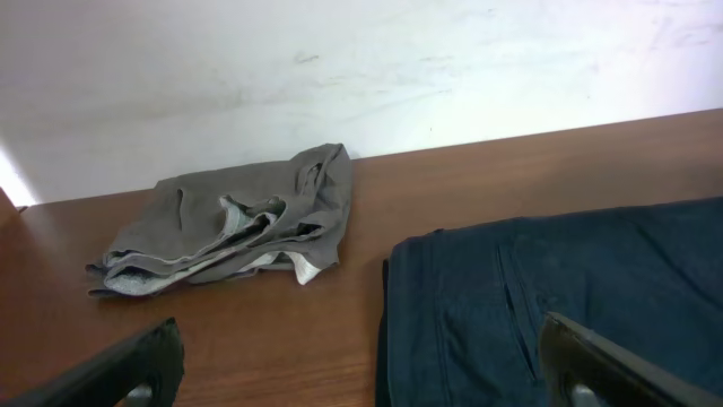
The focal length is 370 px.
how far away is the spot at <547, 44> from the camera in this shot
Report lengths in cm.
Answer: The spot at <547, 44> sits about 55.6cm away.
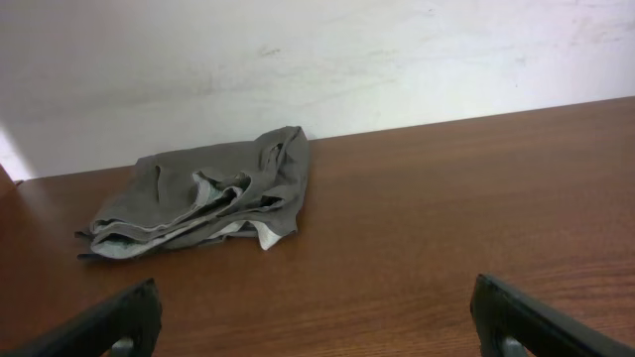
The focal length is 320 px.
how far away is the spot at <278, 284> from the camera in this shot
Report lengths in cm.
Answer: The spot at <278, 284> sits about 32.9cm away.
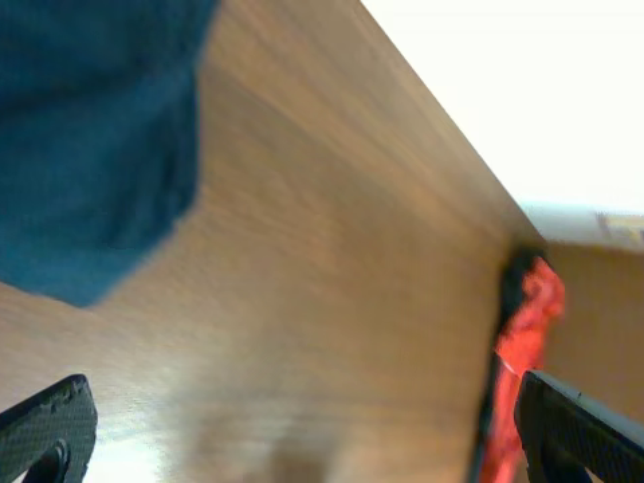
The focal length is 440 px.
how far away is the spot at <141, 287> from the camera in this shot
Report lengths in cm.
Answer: The spot at <141, 287> sits about 27.4cm away.
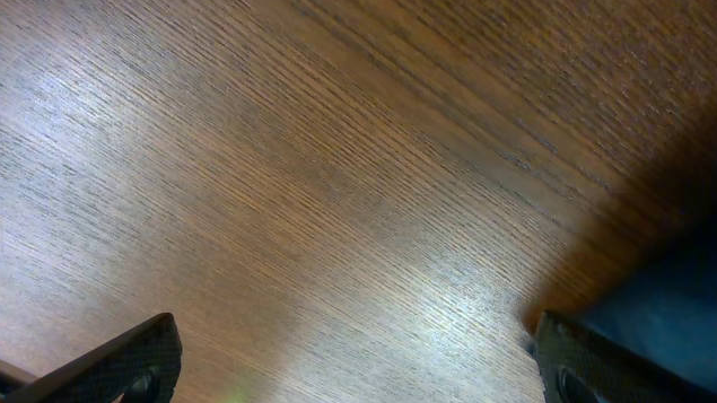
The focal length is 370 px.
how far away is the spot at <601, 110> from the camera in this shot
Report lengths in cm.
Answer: The spot at <601, 110> sits about 12.5cm away.
